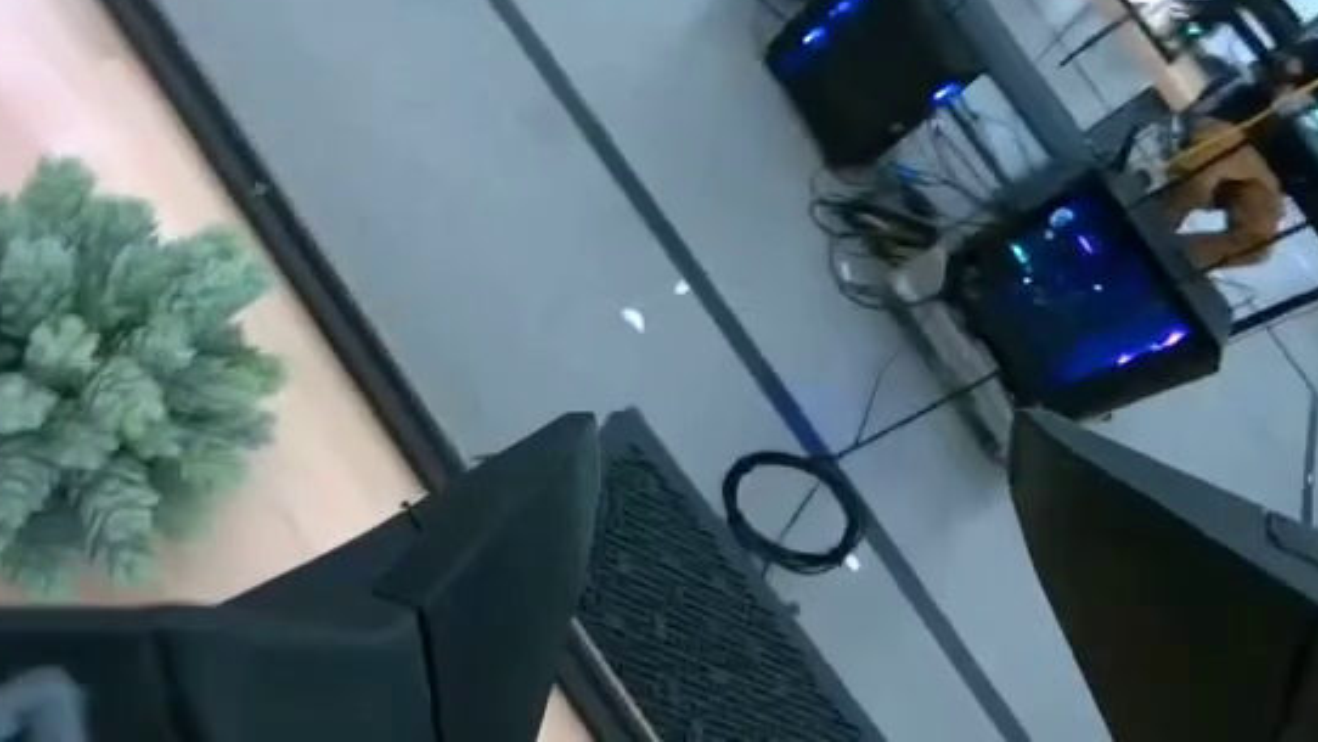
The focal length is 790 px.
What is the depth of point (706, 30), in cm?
237.9
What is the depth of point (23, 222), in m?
0.260
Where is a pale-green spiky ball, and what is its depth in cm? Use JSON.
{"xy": [108, 380], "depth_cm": 25.0}
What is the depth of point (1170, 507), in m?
0.074
